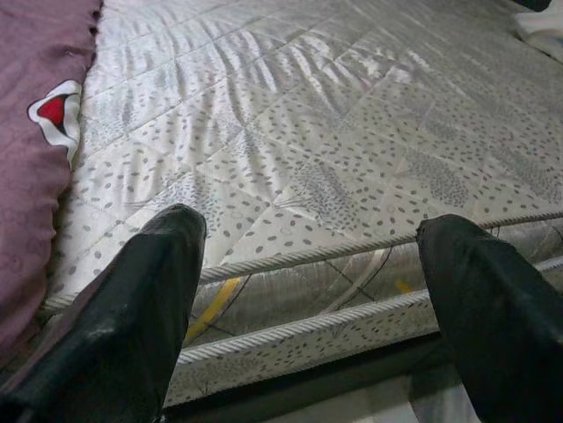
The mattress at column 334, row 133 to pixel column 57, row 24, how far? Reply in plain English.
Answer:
Looks like 17.8in.
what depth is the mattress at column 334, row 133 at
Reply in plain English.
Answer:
The mattress at column 334, row 133 sits about 19.0in away.
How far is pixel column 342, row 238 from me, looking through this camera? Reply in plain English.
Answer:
Estimated at 13.9in.
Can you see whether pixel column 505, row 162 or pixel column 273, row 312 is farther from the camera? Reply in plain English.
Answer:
It would be pixel column 505, row 162.
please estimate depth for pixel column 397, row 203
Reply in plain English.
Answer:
It's roughly 15.9in from the lens.
